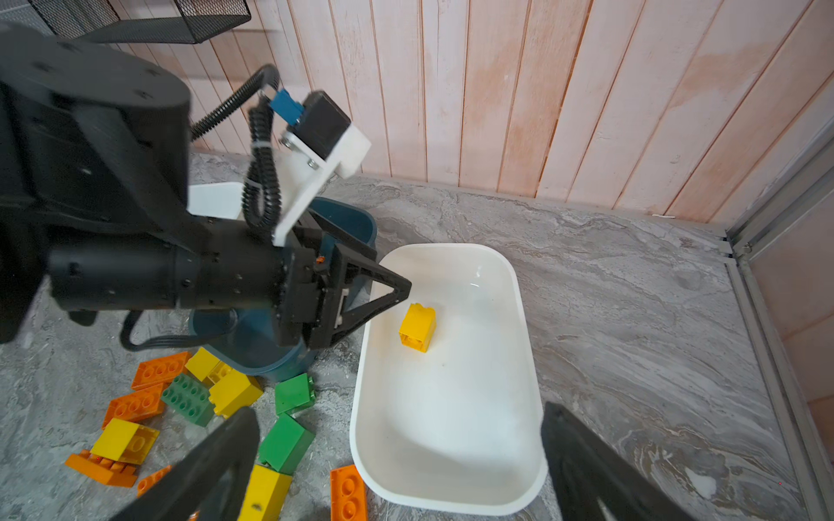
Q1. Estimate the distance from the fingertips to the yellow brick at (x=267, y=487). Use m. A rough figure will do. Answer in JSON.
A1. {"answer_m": 0.26}

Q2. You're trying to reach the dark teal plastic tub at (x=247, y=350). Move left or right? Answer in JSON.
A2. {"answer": "left"}

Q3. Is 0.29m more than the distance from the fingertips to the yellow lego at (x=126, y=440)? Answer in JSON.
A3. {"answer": false}

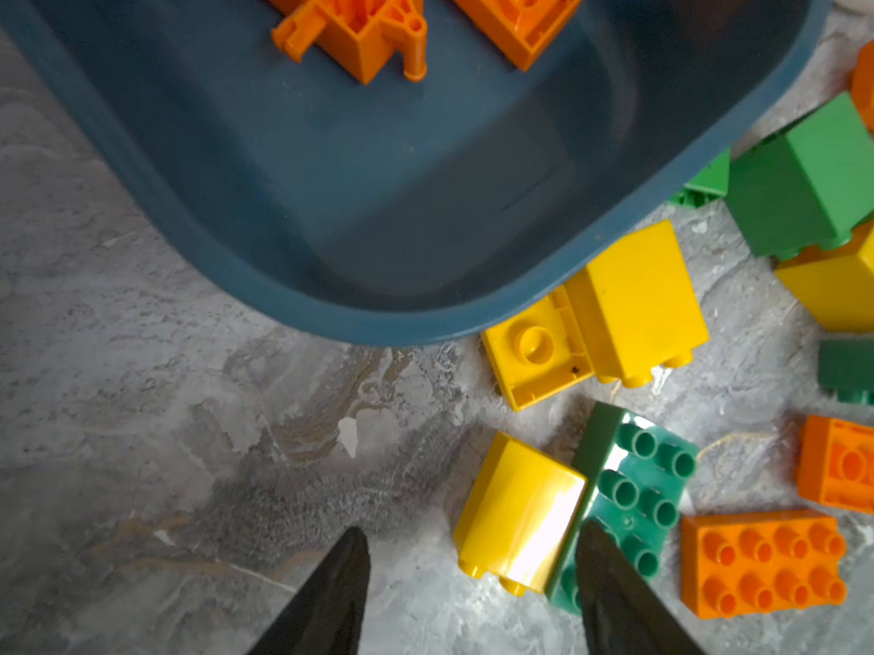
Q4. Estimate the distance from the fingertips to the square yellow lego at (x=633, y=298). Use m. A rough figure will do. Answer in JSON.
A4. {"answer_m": 0.08}

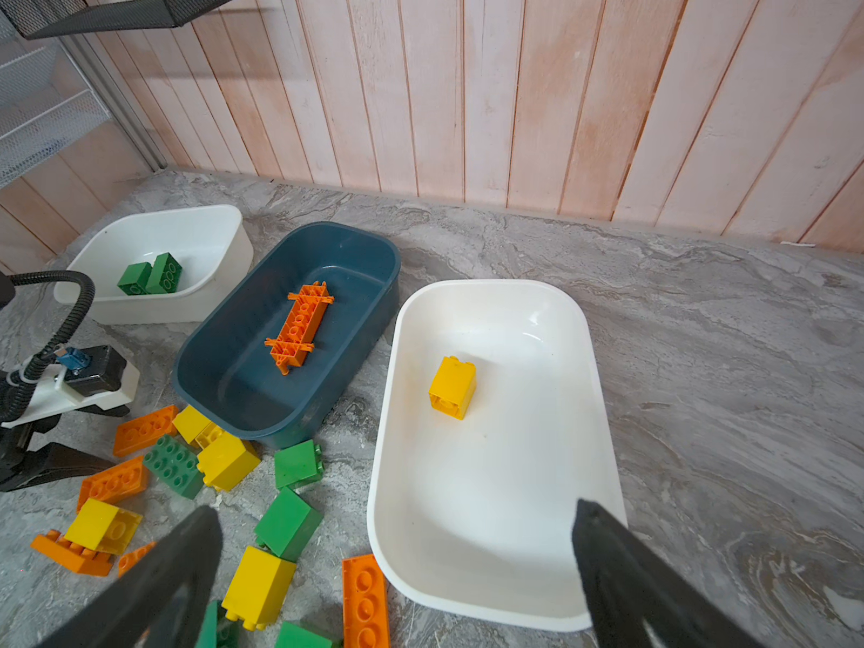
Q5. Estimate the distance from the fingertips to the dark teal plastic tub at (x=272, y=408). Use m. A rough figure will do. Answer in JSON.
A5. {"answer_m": 0.32}

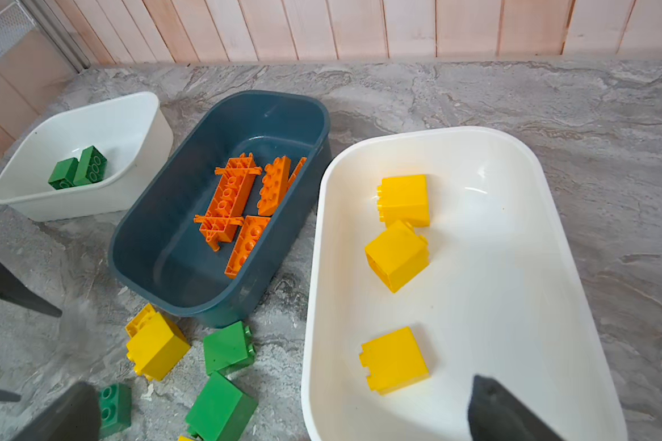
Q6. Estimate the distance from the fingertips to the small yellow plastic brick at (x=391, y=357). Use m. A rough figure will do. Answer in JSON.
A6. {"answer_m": 0.21}

